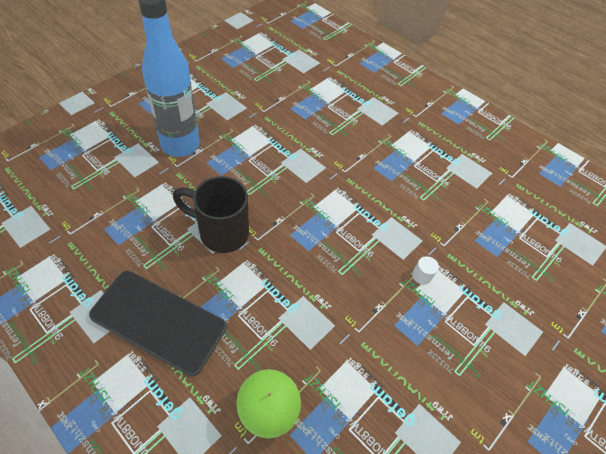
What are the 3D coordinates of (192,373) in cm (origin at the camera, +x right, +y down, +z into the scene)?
(-12.2, 16.1, 50.4)

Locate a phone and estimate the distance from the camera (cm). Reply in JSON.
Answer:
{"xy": [159, 322], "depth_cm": 53.2}

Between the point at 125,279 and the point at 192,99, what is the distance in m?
0.261

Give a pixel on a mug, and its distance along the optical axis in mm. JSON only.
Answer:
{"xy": [218, 204], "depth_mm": 615}

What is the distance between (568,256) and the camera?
642 mm

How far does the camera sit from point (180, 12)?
7.387ft

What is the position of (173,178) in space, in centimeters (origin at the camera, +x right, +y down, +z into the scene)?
(-18.9, -7.0, 66.4)

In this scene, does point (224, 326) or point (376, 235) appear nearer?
point (224, 326)

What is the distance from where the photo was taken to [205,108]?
0.751m

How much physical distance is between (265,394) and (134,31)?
2143mm

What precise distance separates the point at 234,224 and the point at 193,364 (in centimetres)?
16.7

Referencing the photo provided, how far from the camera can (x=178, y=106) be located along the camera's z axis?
2.011 feet

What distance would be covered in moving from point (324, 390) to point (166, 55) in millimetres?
436

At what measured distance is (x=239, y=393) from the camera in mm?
463

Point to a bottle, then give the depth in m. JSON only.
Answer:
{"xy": [168, 83], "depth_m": 0.578}

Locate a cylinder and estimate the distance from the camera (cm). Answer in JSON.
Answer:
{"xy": [425, 270], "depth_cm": 57.8}

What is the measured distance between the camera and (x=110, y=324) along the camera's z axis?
0.526m

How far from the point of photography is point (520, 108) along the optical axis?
2015 mm

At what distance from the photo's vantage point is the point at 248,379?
0.467 m

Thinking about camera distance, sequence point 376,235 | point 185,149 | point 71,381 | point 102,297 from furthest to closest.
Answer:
point 185,149 → point 376,235 → point 102,297 → point 71,381

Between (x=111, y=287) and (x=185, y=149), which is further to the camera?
(x=185, y=149)
